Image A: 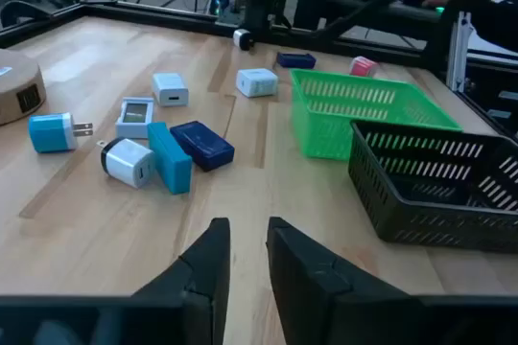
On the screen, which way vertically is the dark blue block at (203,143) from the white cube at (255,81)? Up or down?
down
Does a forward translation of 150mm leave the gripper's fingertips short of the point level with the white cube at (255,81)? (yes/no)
yes
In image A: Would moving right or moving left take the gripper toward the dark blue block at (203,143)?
left
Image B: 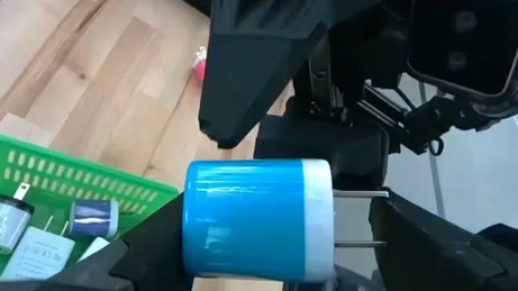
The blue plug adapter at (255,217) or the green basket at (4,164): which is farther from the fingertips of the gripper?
the green basket
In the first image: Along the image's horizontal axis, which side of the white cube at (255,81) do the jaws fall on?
left
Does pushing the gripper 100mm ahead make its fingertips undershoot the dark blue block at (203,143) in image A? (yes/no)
yes
